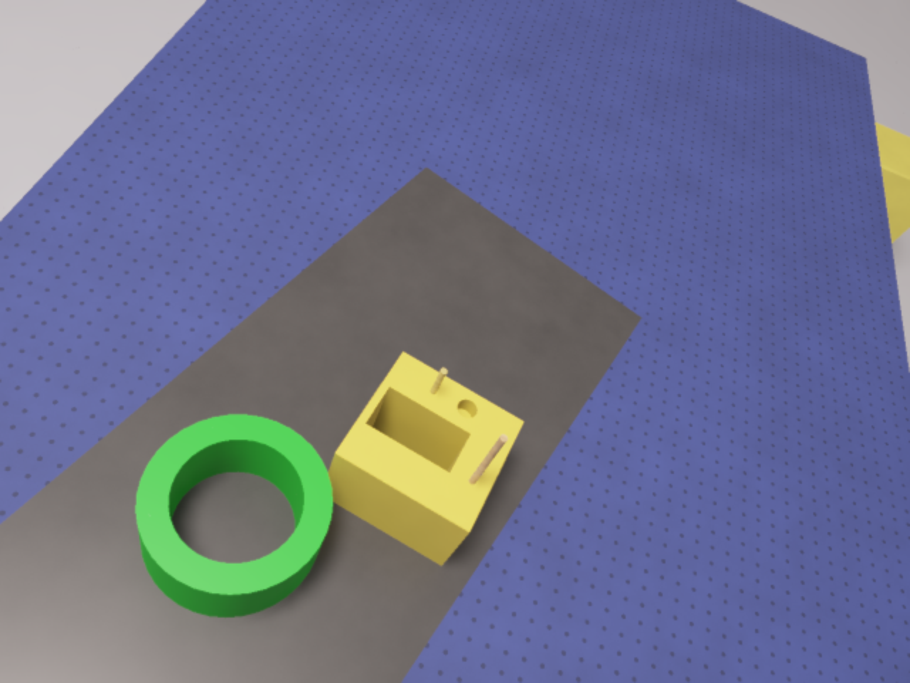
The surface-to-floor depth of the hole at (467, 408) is 1.3 cm.
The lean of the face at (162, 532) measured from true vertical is 90 deg.
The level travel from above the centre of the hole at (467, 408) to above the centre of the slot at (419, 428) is 3.8 cm.
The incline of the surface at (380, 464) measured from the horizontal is 0 deg.
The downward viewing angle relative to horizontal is 52 deg.
